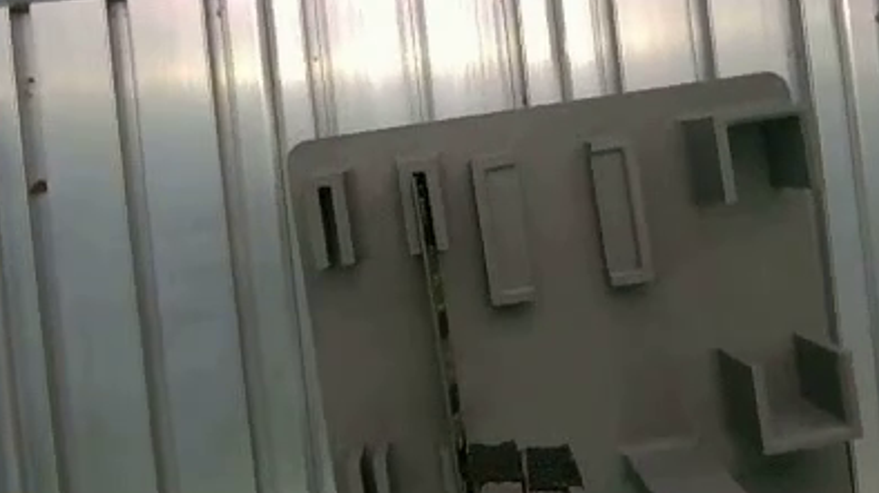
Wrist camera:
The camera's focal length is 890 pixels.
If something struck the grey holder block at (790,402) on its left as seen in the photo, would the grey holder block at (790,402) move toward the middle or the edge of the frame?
the edge
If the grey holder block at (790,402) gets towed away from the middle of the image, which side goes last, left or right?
left
